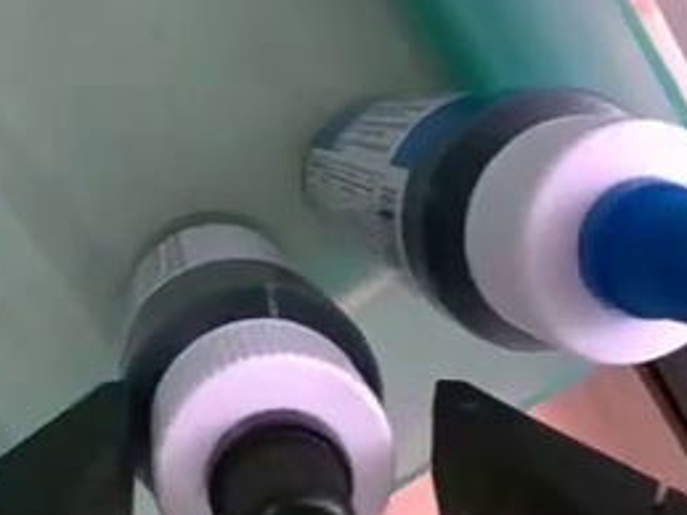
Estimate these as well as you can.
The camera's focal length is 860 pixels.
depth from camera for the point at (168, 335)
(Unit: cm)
10.1
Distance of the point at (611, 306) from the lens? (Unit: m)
0.098
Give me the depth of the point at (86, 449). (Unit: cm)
8.0
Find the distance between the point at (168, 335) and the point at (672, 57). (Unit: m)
0.142
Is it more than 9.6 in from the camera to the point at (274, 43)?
no
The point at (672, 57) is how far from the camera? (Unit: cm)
19.8
